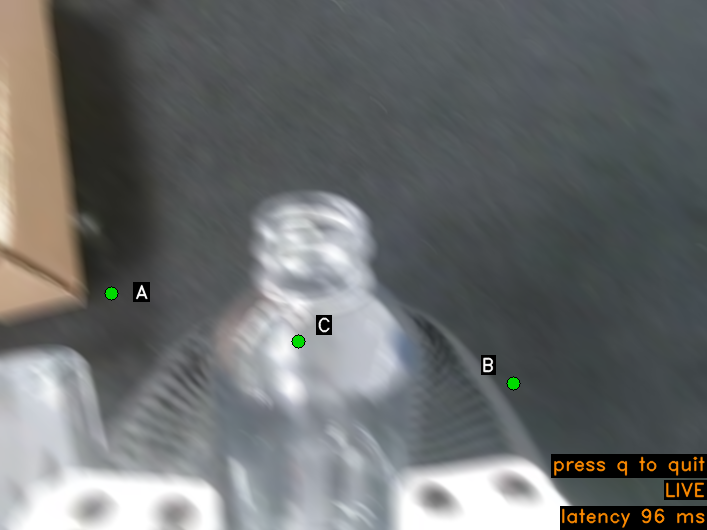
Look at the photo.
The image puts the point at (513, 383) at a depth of 0.195 m.
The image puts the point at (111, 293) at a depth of 0.200 m.
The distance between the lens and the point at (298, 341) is 0.118 m.
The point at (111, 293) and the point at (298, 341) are 0.117 m apart.
